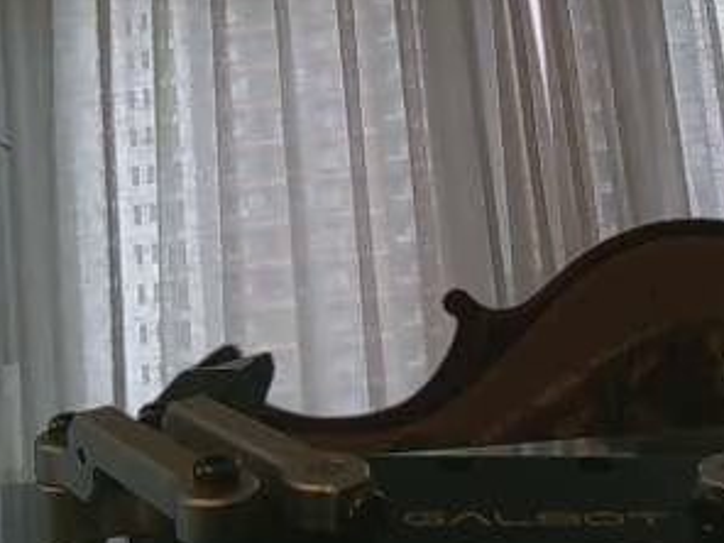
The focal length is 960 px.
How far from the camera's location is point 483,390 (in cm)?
217.5

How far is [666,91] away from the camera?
2739 millimetres

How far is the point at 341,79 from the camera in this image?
2899mm

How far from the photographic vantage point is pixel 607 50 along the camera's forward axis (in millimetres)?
2778

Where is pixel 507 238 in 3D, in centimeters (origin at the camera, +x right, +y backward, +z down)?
(43.0, -279.8, -9.9)

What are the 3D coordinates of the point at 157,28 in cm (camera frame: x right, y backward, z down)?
(-63.7, -300.8, -76.7)

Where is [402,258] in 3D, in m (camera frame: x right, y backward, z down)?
(0.124, -2.849, -0.044)

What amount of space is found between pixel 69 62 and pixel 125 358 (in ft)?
3.11

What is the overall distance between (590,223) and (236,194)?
1.07 meters

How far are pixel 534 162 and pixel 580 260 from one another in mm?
690

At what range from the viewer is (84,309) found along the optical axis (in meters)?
3.03

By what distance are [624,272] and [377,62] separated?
3.741 feet

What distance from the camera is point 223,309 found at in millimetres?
2940

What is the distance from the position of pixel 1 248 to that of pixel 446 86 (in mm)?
1473

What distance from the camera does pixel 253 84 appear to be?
2948 mm

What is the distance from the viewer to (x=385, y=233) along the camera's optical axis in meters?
2.86

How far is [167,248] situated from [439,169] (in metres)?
0.86

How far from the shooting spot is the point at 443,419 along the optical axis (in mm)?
2175
